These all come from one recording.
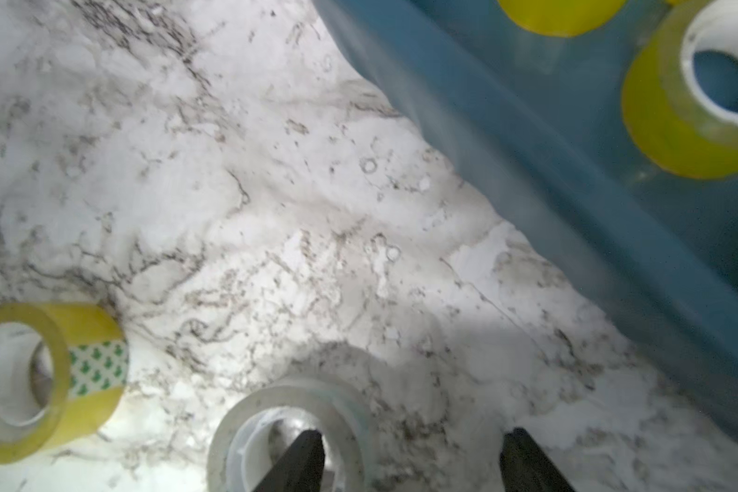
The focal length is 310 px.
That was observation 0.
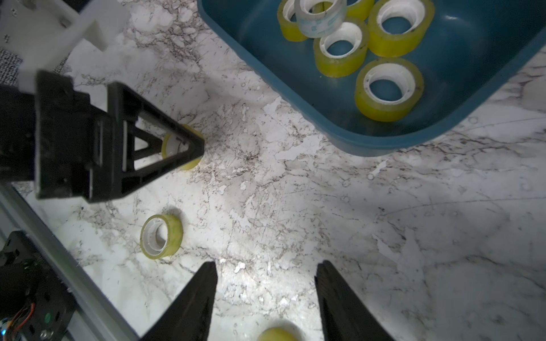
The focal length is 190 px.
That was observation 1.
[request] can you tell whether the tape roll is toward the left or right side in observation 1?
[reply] right
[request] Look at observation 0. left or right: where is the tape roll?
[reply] left
